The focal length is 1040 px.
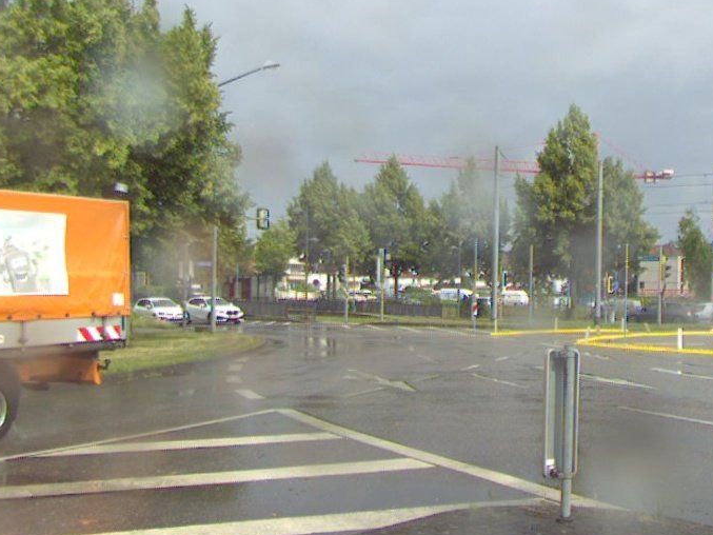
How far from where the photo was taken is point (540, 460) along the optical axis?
623cm

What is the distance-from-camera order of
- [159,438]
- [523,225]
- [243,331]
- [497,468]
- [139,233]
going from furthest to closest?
[523,225] > [243,331] > [139,233] > [159,438] > [497,468]

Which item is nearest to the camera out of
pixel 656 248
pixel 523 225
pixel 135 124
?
pixel 135 124

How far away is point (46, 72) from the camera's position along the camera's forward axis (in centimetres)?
2373

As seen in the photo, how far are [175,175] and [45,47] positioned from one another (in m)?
5.99

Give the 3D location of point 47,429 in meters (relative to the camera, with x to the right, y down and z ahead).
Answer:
(-3.24, 1.64, 10.96)

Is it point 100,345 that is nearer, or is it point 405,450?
point 405,450

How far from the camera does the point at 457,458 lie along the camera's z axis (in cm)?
904

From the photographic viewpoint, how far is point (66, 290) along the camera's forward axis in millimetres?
11334

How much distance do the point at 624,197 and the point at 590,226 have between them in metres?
3.16

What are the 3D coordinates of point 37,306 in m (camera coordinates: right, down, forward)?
(-3.34, 0.40, 10.95)

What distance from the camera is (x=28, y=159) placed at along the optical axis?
26062 millimetres

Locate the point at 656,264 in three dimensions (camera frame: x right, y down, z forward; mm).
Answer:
(15523, -116, 53151)

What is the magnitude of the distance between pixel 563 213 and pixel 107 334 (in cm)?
6468

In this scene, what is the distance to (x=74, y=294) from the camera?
11.5m

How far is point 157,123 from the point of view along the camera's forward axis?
26490 millimetres

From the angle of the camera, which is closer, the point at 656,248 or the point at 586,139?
the point at 656,248

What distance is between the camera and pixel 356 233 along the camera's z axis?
248ft

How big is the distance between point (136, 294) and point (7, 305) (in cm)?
200

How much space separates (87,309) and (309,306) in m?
47.7

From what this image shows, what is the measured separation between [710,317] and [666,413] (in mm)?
41479

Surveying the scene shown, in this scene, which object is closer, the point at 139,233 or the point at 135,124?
the point at 139,233

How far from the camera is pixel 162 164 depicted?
27655 mm
